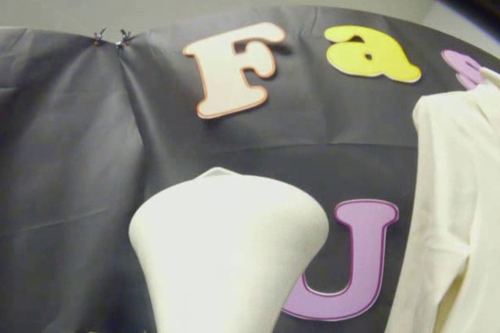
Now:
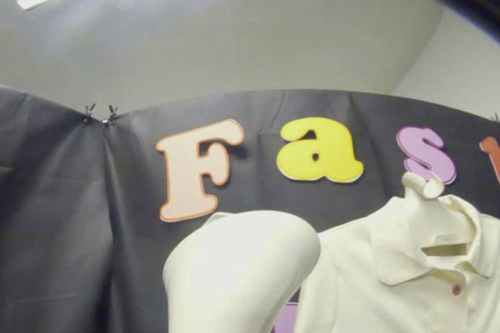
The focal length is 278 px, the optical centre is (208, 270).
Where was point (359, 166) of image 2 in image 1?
[416, 70]
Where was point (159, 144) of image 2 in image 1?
[187, 49]
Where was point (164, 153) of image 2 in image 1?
[194, 56]
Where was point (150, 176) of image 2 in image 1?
[179, 80]
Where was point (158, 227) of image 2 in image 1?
[196, 126]
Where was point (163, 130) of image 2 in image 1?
[189, 39]
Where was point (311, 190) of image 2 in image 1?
[371, 85]
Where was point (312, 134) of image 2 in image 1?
[358, 38]
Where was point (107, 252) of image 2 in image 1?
[137, 158]
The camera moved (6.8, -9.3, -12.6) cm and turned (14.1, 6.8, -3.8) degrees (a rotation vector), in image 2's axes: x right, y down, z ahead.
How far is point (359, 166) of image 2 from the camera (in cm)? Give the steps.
Match in image 1: (416, 70)
Lens distortion: too large to triangulate
Estimated depth ≈ 62.8 cm
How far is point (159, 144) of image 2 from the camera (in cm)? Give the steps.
Match in image 1: (187, 49)
Lens distortion: too large to triangulate
Estimated depth ≈ 78.4 cm
